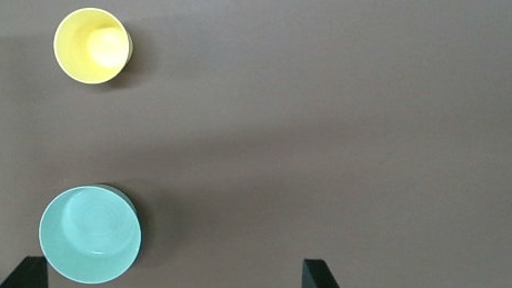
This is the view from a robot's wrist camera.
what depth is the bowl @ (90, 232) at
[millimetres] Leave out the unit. 544
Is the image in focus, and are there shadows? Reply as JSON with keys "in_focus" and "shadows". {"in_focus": true, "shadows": true}
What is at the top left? A yellow cup
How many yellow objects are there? There is one yellow object.
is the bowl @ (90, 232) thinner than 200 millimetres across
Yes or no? yes
